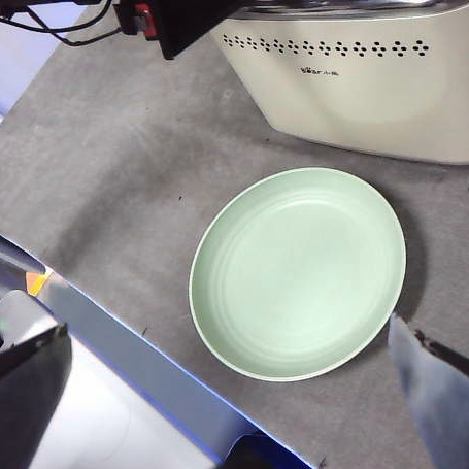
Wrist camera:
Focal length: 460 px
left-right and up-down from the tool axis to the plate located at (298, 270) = right by 0.057 m / down by 0.099 m
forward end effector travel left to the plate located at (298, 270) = 0.264 m
